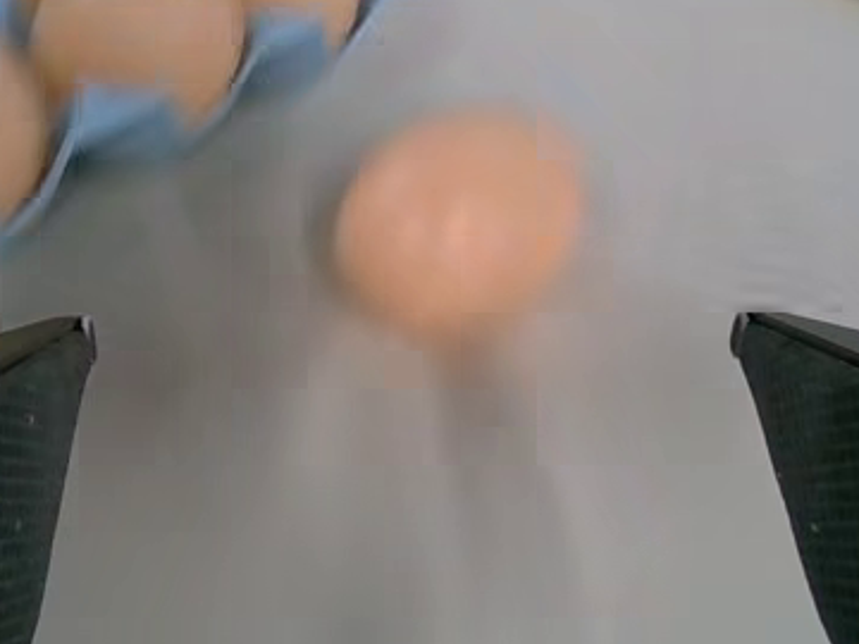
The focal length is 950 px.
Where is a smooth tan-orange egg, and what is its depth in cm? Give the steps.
Pixel: (461, 215)
Endpoints: (365, 162), (558, 277)
Size in pixels = √((558 - 365)² + (277 - 162)²) = 225 px
Physical size ≈ 4.3 cm
Distance from the camera = focal length × physical size / size in pixels = 950 × 4.3 / 225 = 18.2 cm
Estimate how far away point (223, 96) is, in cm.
20.0
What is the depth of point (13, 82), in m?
0.17
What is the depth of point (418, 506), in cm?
15.8
